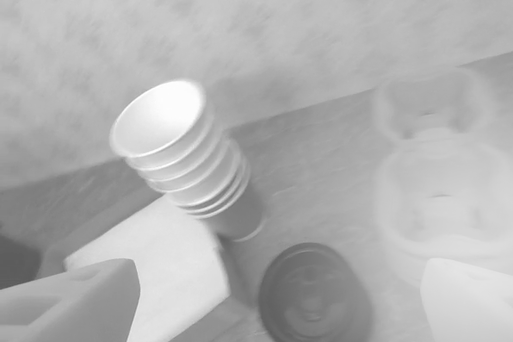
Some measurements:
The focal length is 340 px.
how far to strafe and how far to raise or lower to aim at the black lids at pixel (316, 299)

Right 1.3 in, then down 7.3 in.

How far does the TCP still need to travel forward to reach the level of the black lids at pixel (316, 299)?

~5.7 in.

